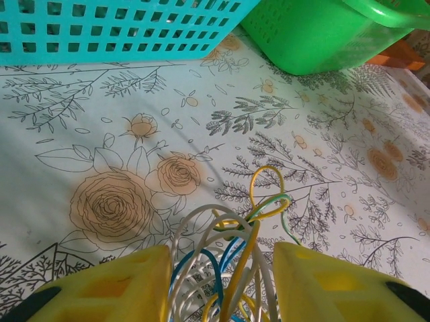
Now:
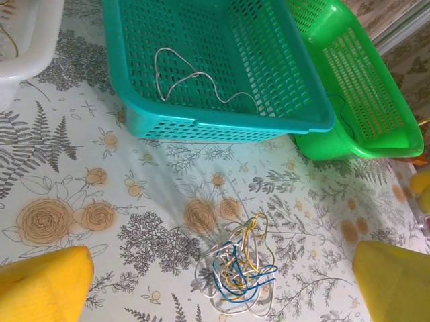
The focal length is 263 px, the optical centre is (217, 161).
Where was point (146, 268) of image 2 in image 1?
out of view
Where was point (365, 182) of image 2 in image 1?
[372, 96]
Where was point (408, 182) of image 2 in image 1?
[414, 89]
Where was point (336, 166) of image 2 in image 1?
[330, 81]
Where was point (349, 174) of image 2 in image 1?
[349, 88]
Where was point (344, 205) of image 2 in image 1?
[360, 129]
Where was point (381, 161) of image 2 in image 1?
[377, 70]
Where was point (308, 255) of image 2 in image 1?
[343, 216]
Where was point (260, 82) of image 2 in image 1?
out of view
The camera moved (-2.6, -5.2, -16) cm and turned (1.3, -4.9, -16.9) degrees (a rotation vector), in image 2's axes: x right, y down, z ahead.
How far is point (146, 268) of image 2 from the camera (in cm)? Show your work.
Same point in image 1: out of view, so can't triangulate
Depth ≈ 24.4 cm
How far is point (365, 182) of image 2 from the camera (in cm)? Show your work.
Same point in image 1: (372, 96)
Lens distortion: small
Corrected for the turn = (372, 96) rotated by (-1.3, 4.9, 16.9) degrees = (415, 152)
Shift in x = 415 - 365 = 50 px
Pixels from centre = 415 - 217 = 198 px
Depth = (focal length · move right - pixels from centre · move ahead) / shift = (263 · (-2.6) - 198 · (-16)) / 50 = (-683.8 - (-3168)) / 50 = 2484.2 / 50 = 49.7 cm
